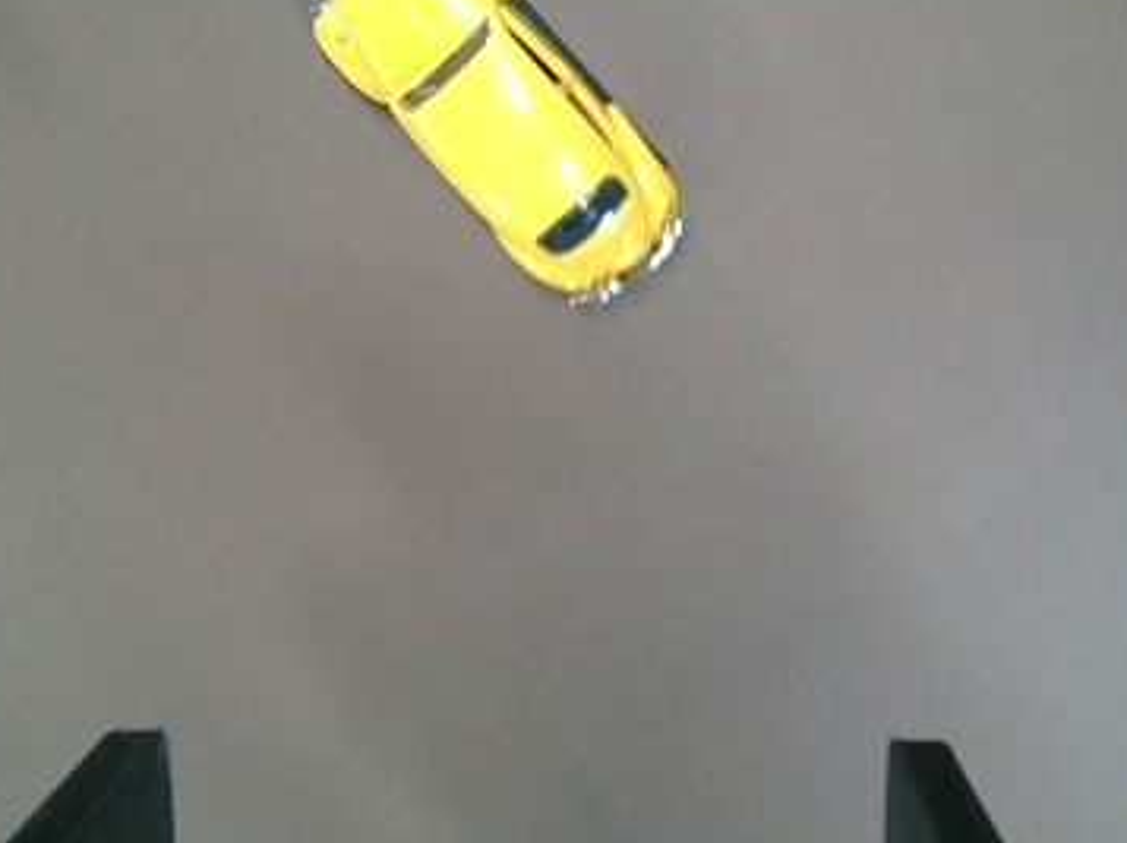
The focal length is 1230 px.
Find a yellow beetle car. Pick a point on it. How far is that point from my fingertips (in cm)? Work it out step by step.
Where the fingertips would meet: pixel (540, 765), depth: about 16.4 cm
Yellow beetle car: pixel (418, 17), depth: about 29.3 cm
Ahead = object depth - fingertip depth = 29.3 - 16.4 = 12.9 cm
Right of the fingertips: about -3.8 cm
Down from the fingertips: about -13.3 cm
Total distance = sqrt(ahead^2 + right^2 + down^2) = sqrt(12.9^2 + (-3.8)^2 + (-13.3)^2) = 18.9 cm
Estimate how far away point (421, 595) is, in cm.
35.7
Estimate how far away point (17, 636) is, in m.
0.361
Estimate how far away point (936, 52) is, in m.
0.321
